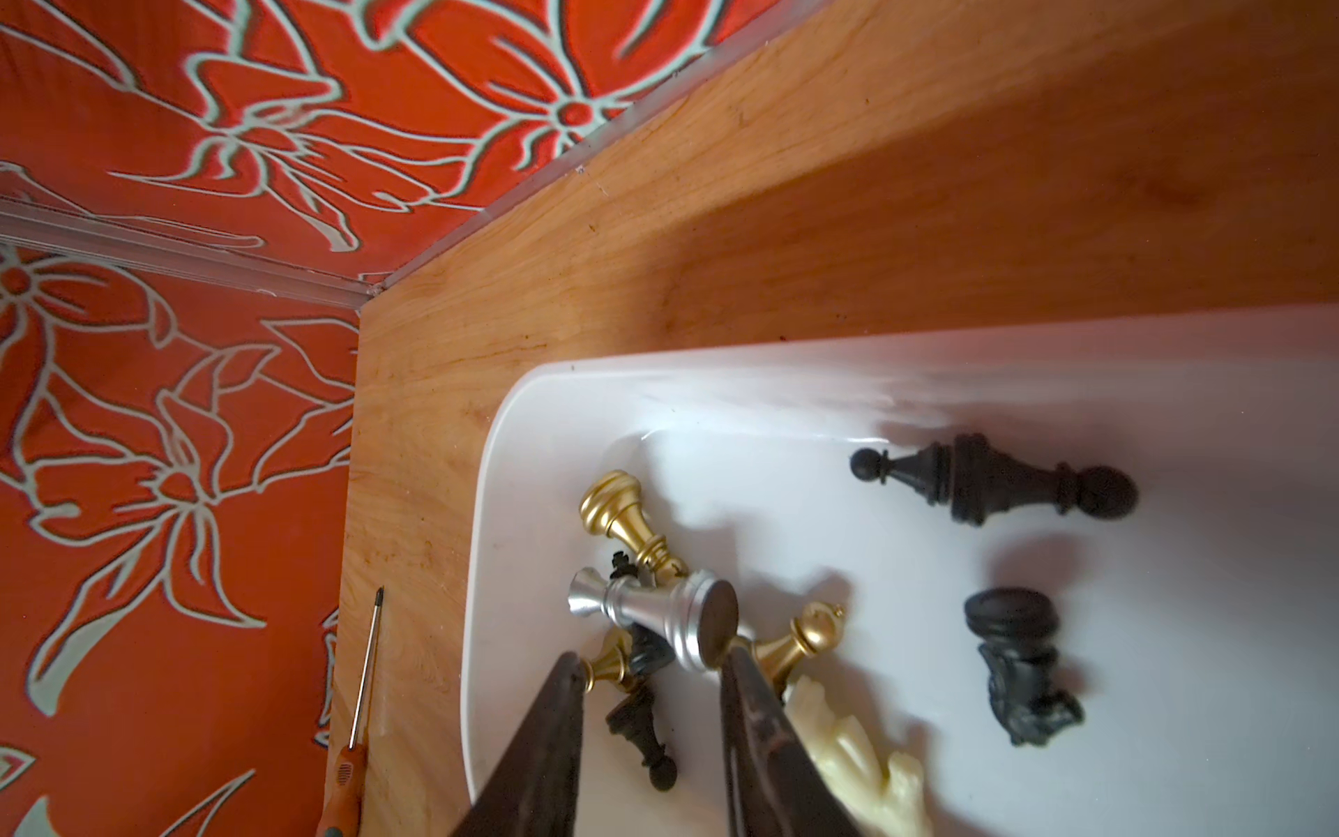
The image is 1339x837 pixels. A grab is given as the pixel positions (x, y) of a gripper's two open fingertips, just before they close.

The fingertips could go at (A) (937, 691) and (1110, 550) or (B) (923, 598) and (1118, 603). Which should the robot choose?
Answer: B

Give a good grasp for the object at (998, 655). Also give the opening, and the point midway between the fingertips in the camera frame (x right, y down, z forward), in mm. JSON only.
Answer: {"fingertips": [[924, 631], [1134, 631]], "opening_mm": 41, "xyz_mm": [86, 50, 112]}

